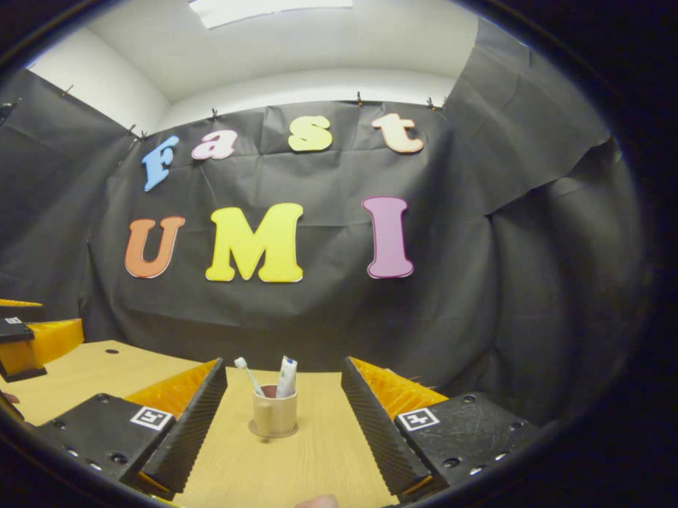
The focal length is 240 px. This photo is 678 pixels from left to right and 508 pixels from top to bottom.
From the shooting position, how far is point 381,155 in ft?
2.875

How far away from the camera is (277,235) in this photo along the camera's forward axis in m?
0.784

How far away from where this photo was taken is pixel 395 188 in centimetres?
81.2

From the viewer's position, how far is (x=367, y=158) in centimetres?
87.7

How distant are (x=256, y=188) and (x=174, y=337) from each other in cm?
72.5

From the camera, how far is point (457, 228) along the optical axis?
77.9 cm

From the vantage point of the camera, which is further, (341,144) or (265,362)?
(341,144)

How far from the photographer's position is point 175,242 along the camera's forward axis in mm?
757

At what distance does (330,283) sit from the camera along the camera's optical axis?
28.45 inches

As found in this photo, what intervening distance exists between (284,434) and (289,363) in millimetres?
166

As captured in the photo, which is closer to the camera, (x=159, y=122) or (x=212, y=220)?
(x=212, y=220)

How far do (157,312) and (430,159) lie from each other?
1264 millimetres

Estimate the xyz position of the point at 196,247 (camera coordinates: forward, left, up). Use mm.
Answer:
(755, 522, 30)

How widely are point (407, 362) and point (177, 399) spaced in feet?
2.469

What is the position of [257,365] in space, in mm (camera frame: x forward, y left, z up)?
(662, 252, -421)

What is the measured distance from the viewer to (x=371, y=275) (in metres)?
0.718

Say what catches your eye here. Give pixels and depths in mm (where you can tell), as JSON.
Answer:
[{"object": "toothpaste", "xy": [286, 377], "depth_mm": 336}, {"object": "round coaster", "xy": [273, 432], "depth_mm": 291}, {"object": "toothbrush", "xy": [248, 374]}, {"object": "pale wooden desktop", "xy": [302, 457]}]

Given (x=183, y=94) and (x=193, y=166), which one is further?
(x=183, y=94)
